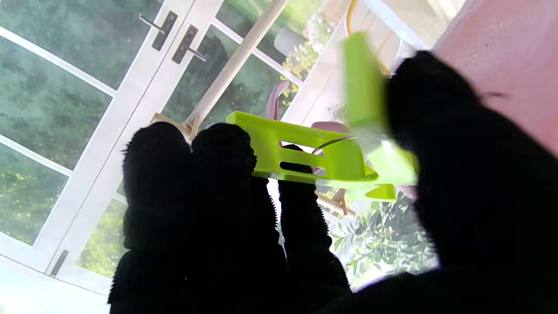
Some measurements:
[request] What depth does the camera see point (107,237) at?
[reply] 497 millimetres
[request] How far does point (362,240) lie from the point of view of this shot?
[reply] 691 millimetres
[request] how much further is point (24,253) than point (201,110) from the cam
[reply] 193 millimetres
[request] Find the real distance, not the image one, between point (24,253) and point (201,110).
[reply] 519 millimetres
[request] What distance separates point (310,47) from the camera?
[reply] 496 millimetres
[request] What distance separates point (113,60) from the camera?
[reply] 438 millimetres
